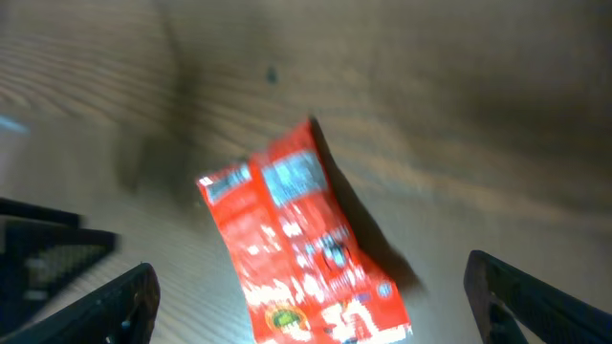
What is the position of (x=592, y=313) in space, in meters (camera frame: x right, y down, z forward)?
(0.056, 0.028, 0.060)

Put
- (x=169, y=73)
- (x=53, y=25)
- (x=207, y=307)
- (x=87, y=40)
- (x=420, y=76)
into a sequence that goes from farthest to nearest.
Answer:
(x=53, y=25) → (x=87, y=40) → (x=169, y=73) → (x=207, y=307) → (x=420, y=76)

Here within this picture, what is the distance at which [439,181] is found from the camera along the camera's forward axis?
22.1cm

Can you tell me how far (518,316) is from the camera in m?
0.072

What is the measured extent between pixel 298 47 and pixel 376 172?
0.422 feet

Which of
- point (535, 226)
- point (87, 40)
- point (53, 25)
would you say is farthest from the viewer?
point (53, 25)

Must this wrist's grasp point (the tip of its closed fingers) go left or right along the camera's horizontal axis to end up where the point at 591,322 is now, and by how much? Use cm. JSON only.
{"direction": "right", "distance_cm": 5.4}

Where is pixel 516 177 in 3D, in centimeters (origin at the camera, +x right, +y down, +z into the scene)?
(14.2, 0.5, 20.5)

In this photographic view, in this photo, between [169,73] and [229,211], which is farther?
[169,73]

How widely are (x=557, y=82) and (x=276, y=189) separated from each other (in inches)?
7.95

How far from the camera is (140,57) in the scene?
1.097ft

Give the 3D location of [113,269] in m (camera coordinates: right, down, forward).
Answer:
(-0.194, 0.102, 0.315)

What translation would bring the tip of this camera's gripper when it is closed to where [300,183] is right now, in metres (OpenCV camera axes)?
(-0.002, -0.025, 0.132)

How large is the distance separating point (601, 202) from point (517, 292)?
0.579 feet

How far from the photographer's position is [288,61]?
0.272 metres

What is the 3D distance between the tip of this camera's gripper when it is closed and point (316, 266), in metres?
0.123

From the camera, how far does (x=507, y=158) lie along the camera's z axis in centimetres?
20.8

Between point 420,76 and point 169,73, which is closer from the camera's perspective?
point 420,76

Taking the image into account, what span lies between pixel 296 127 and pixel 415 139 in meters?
0.095

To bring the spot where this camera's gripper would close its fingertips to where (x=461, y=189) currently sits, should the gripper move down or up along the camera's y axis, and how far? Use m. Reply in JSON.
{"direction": "up", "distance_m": 0.021}

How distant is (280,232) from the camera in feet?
0.728

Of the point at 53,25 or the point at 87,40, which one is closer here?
the point at 87,40

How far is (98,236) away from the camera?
0.227 metres

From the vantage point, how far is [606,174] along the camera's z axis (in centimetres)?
18.9

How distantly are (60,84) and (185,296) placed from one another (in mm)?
305

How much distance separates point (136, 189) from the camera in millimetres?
316

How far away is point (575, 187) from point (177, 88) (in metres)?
0.334
